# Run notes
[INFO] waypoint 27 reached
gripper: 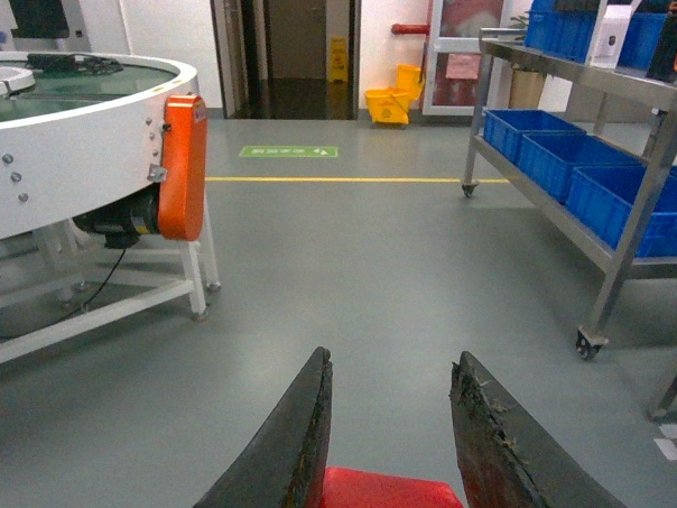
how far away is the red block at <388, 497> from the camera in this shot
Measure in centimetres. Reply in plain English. It's 9 cm away.
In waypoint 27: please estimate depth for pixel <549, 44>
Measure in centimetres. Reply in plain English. Its depth is about 208 cm.
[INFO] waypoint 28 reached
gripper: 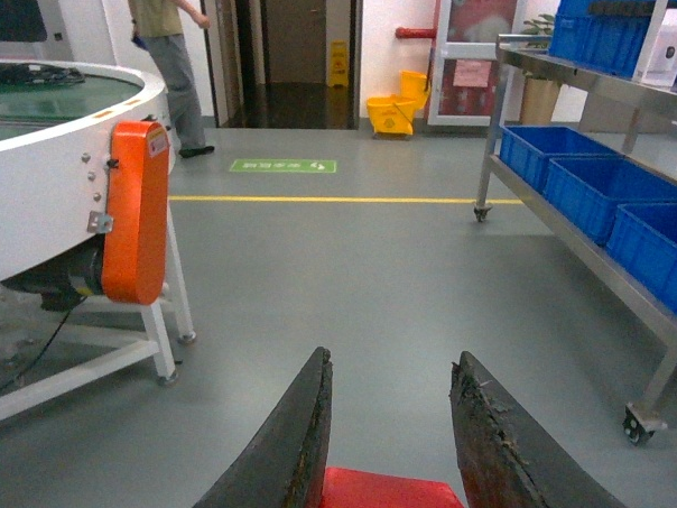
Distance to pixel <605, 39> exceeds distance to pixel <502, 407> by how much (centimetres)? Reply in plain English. 155 cm.
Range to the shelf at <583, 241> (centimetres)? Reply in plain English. Around 153 cm.
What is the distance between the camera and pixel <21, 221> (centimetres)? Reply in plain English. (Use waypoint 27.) Roughly 105 cm from the viewpoint.
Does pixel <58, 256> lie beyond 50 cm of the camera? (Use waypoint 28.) Yes
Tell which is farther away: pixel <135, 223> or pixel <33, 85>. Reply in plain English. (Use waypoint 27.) That's pixel <33, 85>.
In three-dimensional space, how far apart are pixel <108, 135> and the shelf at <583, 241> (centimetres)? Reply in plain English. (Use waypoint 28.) Approximately 147 cm.
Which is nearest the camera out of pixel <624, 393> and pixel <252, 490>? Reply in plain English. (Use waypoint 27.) Pixel <252, 490> sits closer.
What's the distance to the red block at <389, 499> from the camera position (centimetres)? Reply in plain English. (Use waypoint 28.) 9 cm, roughly.
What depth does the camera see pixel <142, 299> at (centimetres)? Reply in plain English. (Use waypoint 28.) I'd say 111 cm.
